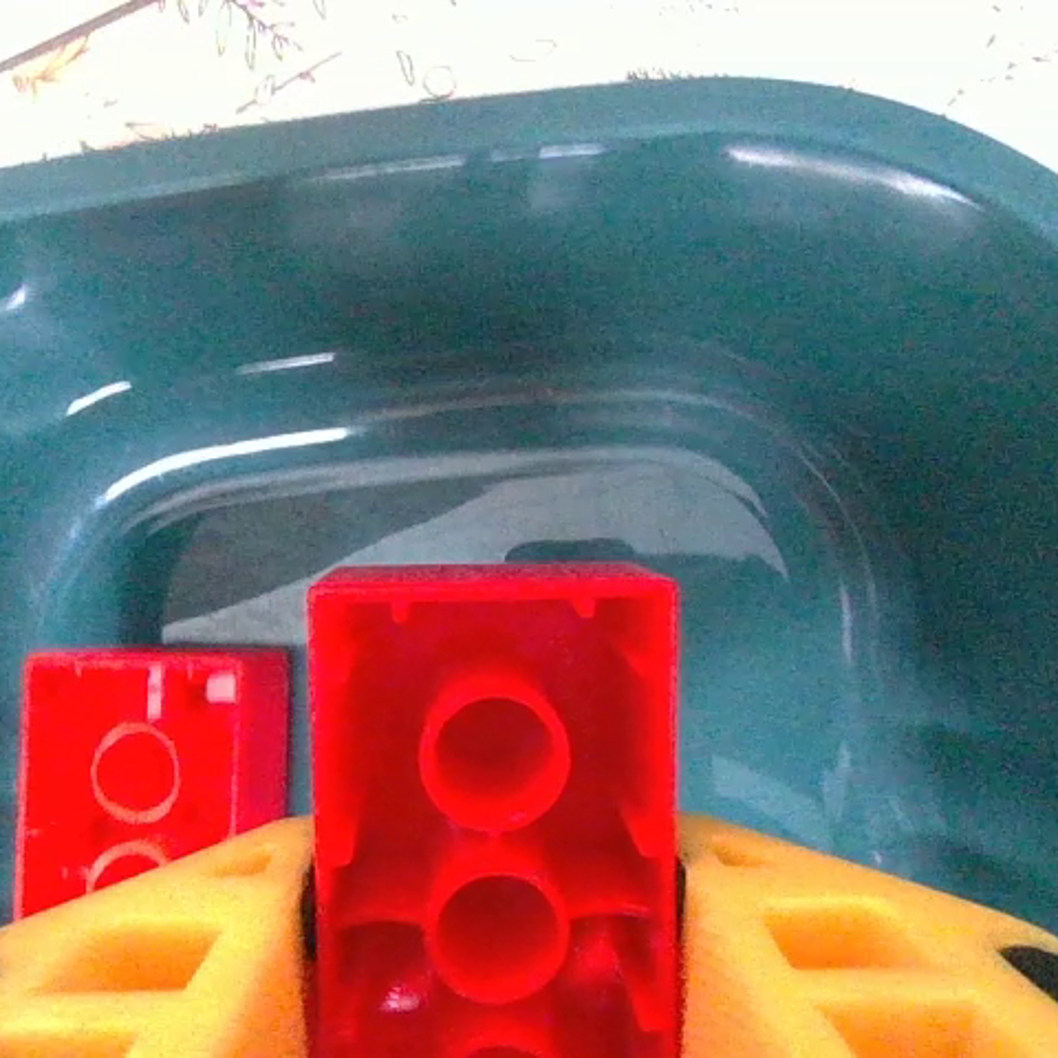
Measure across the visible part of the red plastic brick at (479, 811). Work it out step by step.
Real size ≈ 3.0 cm
Edge pixels: (317, 812), (674, 810)
Size in the image = √((674 - 317)² + (812 - 810)²) = 357 px
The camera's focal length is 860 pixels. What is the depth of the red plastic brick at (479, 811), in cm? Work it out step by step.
Distance = focal length × real size / size in the image = 860 × 3.0 / 357 = 7.2 cm
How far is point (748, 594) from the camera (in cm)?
13.1
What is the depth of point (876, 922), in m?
0.069
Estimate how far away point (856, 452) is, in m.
0.122
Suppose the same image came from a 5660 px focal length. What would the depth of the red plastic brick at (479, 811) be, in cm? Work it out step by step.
Distance = focal length × real size / size in the image = 5660 × 3.0 / 357 = 47.6 cm
